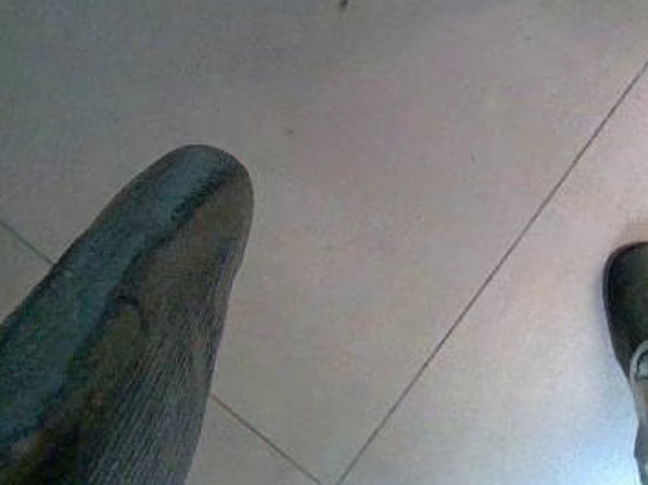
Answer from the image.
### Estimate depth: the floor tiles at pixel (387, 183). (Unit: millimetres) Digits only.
653

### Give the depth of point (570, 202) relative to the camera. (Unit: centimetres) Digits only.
60.4

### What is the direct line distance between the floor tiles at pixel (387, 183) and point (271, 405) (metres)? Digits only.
0.230

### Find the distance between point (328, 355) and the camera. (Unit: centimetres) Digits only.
68.9

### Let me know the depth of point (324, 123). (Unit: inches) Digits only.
26.2

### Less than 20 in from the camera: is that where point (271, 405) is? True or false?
false

